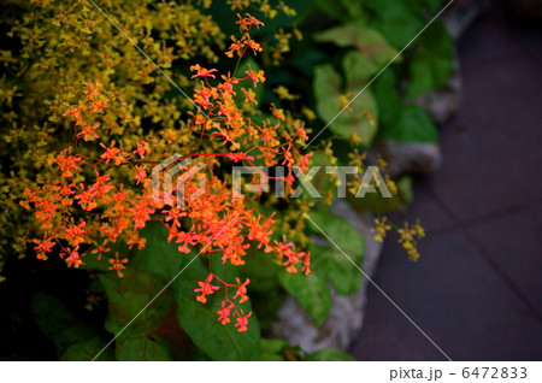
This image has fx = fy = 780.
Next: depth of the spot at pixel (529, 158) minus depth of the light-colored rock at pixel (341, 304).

approximately 31.9 cm

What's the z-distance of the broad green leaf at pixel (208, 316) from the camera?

approximately 109.1 cm

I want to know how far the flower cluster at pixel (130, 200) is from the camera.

approximately 102.6 cm

